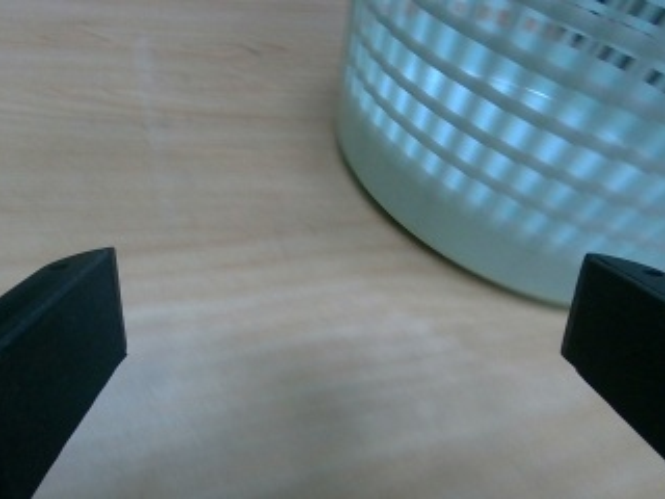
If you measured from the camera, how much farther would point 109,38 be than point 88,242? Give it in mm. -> 89
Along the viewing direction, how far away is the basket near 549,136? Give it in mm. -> 130
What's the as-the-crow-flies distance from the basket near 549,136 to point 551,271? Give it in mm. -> 52
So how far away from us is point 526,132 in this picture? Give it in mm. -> 132
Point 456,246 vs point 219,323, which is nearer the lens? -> point 219,323
